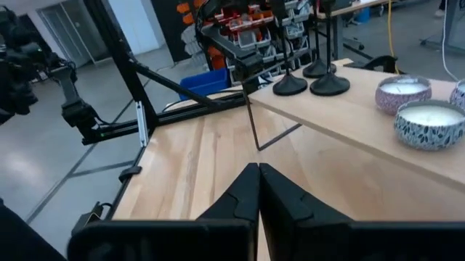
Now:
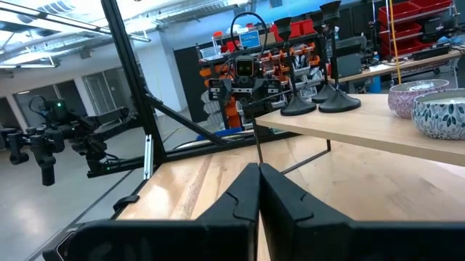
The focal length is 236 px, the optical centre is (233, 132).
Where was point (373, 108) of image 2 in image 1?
[360, 92]
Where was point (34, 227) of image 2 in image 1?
[32, 179]
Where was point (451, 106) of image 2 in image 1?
[426, 127]
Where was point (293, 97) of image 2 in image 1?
[286, 76]
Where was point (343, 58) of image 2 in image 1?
out of view
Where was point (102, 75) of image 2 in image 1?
[62, 8]
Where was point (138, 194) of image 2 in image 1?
[139, 165]
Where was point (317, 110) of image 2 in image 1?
[307, 90]
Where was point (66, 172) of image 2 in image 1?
[48, 119]
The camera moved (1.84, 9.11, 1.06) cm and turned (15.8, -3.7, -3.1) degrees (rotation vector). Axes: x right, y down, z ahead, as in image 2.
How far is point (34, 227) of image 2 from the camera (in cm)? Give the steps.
Match in image 1: (32, 179)
Lens distortion: small
With the camera's turn undone = (32, 179) rotated by (-15.8, 3.7, 3.1) degrees = (37, 236)
Parallax in y = 236 - 227 = 9 px, too small to triangulate
Estimated depth ~ 245.1 cm
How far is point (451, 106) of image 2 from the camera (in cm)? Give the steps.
Match in image 1: (426, 127)
Lens distortion: small
With the camera's turn undone = (426, 127) rotated by (-15.8, 3.7, 3.1) degrees = (460, 207)
Parallax in y = 207 - 106 = 101 px
Pixels from centre = 207 - 132 = 75 px
Depth = (focal length * move down - pixels from centre * move ahead) / parallax = (236 * 9.11 - 75 * 1.06) / 101 = (2149.96 - 79.5) / 101 = 2070.46 / 101 = 20.5 cm
